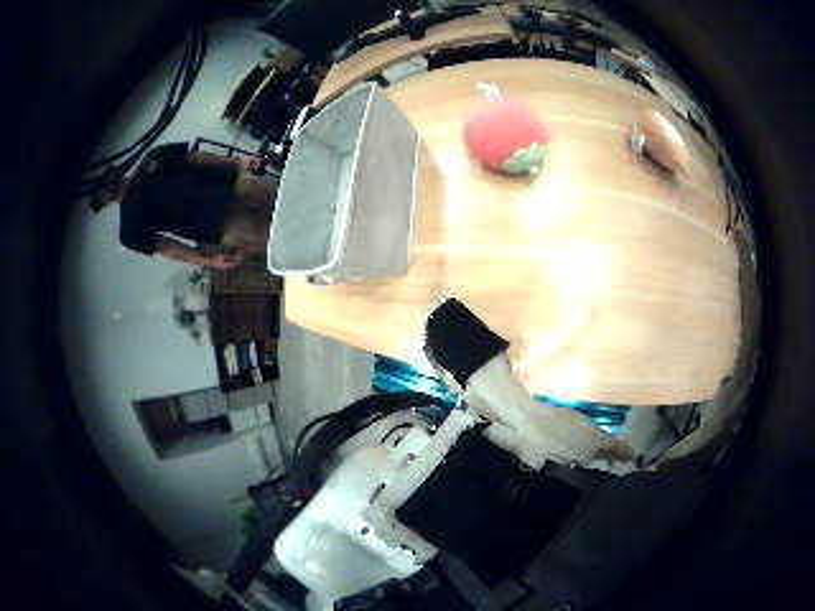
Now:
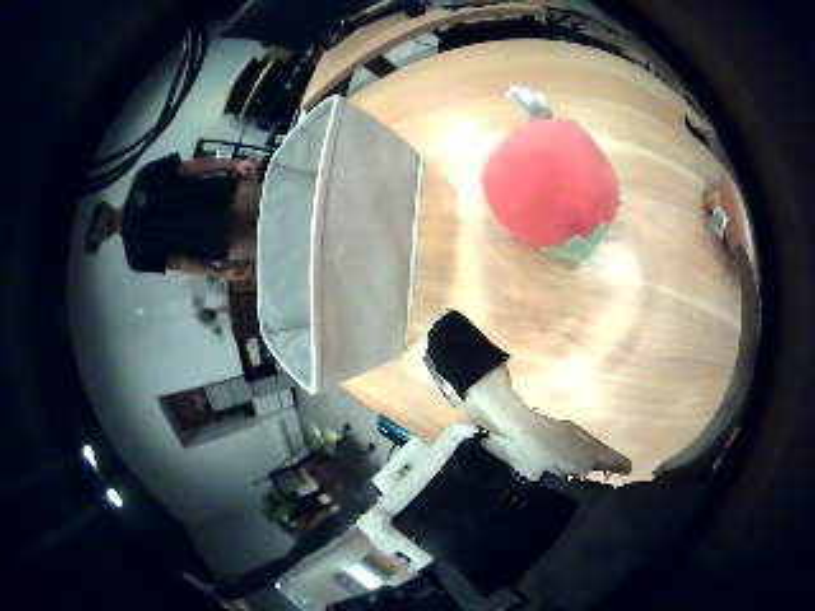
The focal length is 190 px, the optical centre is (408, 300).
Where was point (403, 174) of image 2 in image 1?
[408, 141]
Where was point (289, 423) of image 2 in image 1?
[266, 440]
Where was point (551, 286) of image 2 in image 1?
[515, 198]
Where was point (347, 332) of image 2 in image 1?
[369, 221]
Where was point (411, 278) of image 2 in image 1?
[412, 212]
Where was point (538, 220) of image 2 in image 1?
[495, 144]
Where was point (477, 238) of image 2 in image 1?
[460, 178]
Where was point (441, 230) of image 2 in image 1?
[435, 178]
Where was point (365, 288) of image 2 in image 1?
[383, 197]
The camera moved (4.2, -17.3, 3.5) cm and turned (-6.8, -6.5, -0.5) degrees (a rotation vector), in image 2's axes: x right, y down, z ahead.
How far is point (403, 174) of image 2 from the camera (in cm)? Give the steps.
Match in image 1: (408, 141)
Lens distortion: too large to triangulate
Estimated depth ≈ 22.6 cm
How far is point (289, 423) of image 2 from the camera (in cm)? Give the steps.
Match in image 1: (266, 440)
Lens distortion: too large to triangulate
Estimated depth ≈ 267.5 cm
